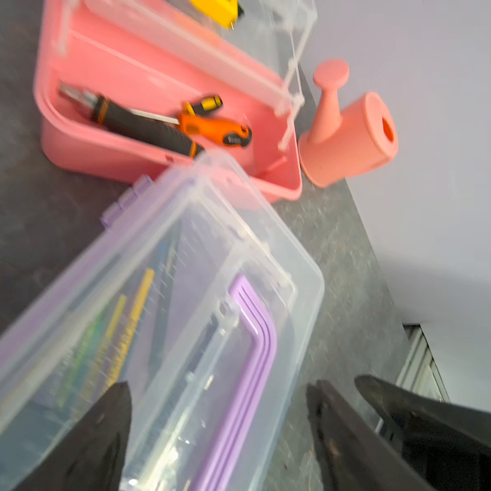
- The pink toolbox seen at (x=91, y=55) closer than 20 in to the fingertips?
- Yep.
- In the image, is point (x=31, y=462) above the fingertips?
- Nope.
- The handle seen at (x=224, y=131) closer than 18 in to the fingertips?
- Yep.
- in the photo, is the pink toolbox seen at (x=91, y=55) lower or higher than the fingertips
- Higher.
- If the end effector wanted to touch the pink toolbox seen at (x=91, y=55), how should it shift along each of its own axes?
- 4.9 in to the left, 4.7 in up and 10.5 in forward.
